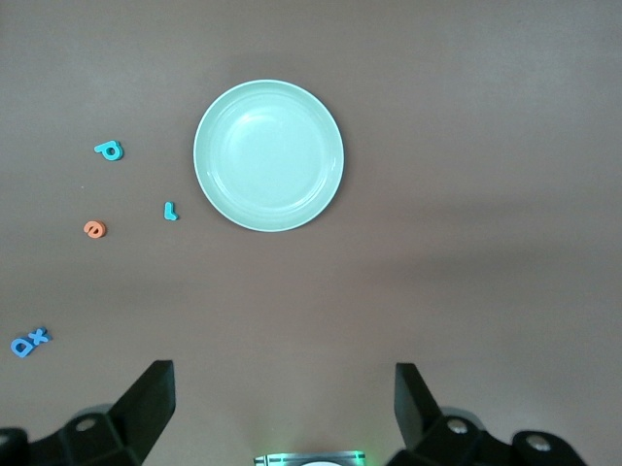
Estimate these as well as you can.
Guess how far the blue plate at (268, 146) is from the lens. Roughly 51.5 cm
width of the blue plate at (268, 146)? Roughly 19.8 cm
